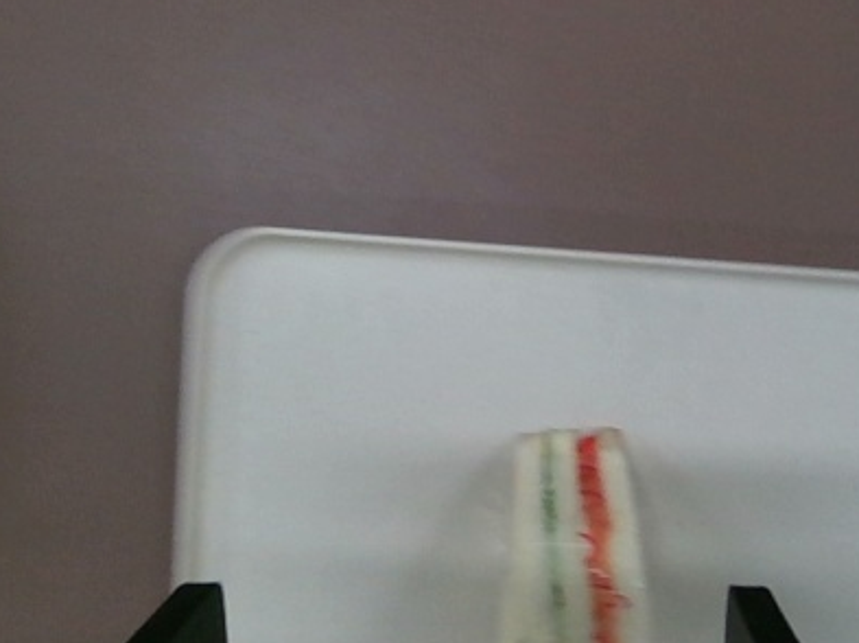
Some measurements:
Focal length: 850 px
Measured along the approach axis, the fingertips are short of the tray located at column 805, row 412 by 0.245 metres.
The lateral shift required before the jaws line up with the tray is 0.139 metres to the right.
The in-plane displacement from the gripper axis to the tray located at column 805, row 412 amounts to 0.139 metres to the right and 0.030 metres down.
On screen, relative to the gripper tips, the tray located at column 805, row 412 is higher.
